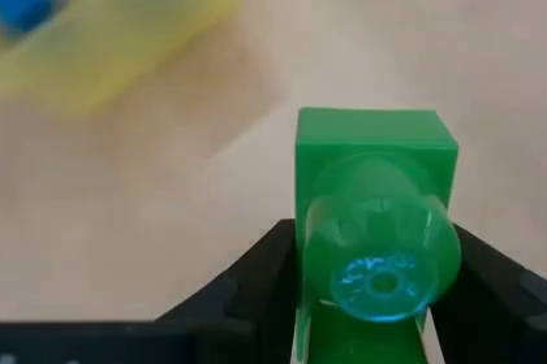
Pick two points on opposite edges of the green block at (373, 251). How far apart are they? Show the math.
True span ≈ 2.7 cm
Edge pixels: (299, 251), (462, 252)
Apparent span = √((462 - 299)² + (252 - 251)²) = 163 px
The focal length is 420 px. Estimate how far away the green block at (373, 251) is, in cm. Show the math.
Depth = focal length · true span / apparent span = 420 · 2.7 / 163 = 7.0 cm
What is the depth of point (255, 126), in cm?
19.9
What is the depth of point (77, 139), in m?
0.200
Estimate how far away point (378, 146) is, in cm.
7.9
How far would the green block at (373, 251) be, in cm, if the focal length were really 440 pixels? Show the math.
Depth = focal length · true span / apparent span = 440 · 2.7 / 163 = 7.3 cm
